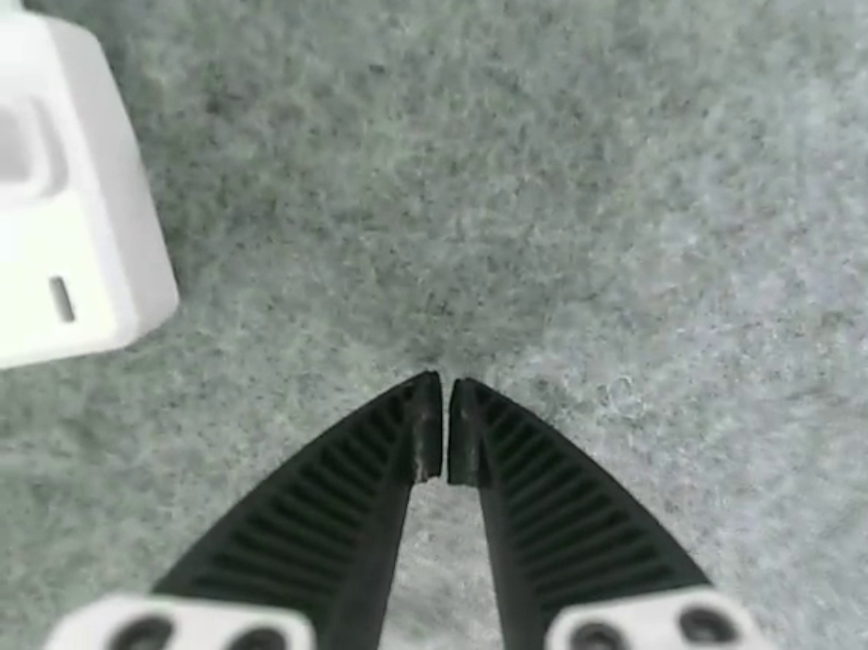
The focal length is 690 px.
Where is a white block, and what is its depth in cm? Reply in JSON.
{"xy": [63, 224], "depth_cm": 11.6}
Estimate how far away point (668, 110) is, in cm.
14.9
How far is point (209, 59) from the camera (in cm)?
13.8
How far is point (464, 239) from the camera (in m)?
0.15
